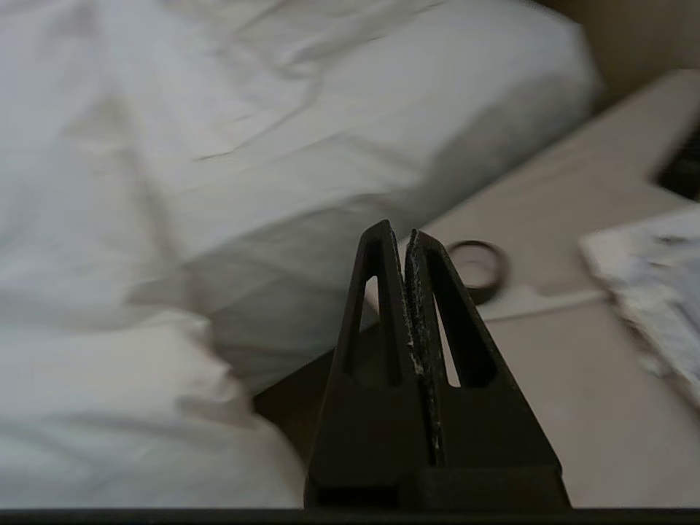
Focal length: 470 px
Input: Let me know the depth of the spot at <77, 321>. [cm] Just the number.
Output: 30.4
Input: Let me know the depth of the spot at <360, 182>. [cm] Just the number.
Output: 43.2
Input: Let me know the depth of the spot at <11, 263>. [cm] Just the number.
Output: 30.1
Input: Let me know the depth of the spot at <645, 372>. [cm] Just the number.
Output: 33.8
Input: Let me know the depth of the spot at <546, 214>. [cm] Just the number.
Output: 43.2
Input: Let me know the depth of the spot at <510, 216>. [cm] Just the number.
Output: 43.8
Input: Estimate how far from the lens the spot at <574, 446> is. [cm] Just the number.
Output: 32.0
